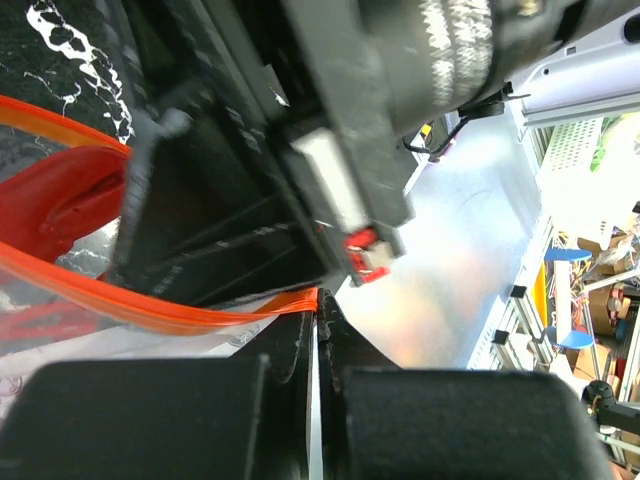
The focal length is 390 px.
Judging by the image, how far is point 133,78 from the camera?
0.076 metres

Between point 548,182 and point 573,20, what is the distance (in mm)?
867

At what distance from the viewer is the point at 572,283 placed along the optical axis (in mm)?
3313

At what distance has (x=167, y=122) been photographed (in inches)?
3.25

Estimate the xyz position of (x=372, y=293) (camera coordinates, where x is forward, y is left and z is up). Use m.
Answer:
(0.505, -0.066, -0.064)

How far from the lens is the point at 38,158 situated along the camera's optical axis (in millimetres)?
269

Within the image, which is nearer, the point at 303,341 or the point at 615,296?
the point at 303,341

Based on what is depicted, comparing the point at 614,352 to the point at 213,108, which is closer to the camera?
the point at 213,108

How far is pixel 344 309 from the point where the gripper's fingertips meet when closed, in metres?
0.329

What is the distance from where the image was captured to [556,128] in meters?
0.879

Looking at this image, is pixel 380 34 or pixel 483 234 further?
pixel 483 234

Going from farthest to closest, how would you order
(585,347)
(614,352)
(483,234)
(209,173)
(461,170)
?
(614,352) > (585,347) > (483,234) > (461,170) > (209,173)

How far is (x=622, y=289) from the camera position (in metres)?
3.783

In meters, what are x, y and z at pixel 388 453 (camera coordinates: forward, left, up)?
(0.030, -0.005, -0.016)

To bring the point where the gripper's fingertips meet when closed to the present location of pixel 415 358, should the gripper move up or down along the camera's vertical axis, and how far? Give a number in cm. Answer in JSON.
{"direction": "down", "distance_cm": 15.1}

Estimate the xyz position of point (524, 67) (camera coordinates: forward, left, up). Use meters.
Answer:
(0.097, -0.051, 0.044)

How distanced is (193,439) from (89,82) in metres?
0.333

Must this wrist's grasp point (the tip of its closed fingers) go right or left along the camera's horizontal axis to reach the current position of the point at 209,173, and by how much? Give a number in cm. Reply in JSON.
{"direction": "left", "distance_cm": 2.6}

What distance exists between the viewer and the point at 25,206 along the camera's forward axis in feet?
0.496

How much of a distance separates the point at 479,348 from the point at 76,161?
0.711 meters

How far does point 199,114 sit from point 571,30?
0.091m

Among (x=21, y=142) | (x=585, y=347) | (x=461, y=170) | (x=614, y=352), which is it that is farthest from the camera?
(x=614, y=352)

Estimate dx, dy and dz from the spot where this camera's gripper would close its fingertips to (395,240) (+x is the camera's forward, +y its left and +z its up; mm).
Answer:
(-48, -21, 20)

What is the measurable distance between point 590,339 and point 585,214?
187.9cm

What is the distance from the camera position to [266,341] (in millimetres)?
90

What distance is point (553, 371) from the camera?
89.9 centimetres

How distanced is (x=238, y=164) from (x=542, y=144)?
0.941 meters
